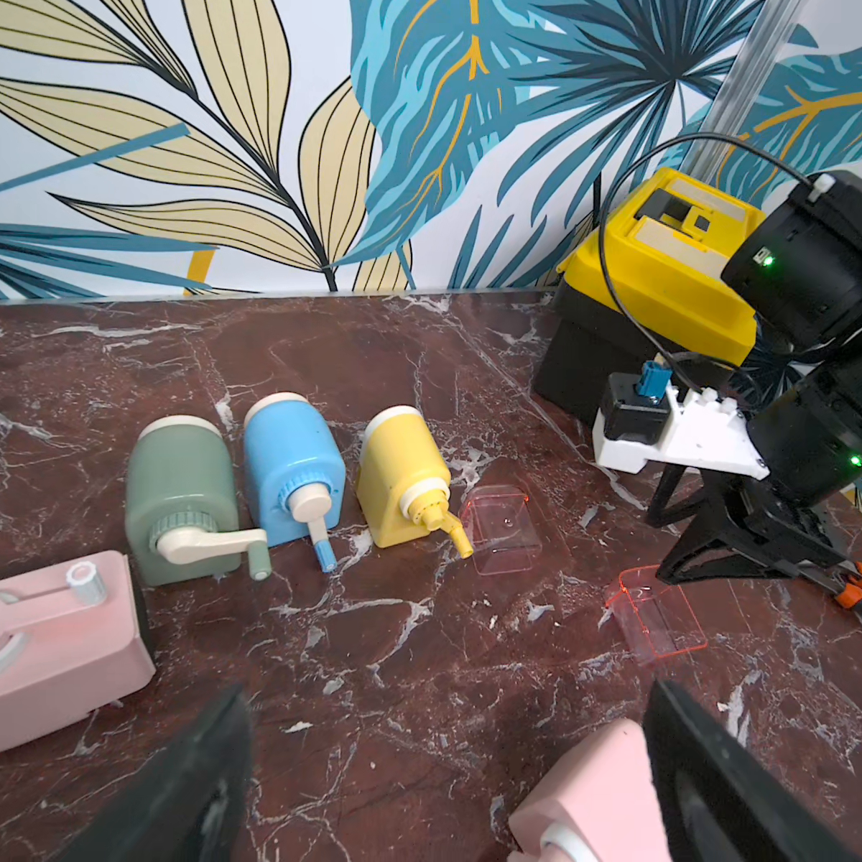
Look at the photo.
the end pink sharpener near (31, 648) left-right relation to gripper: left
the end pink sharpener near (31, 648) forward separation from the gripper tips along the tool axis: 8.9 cm
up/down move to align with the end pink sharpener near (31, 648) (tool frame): down 9.2 cm
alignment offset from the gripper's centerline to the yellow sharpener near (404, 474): left 3.0 cm and down 8.3 cm
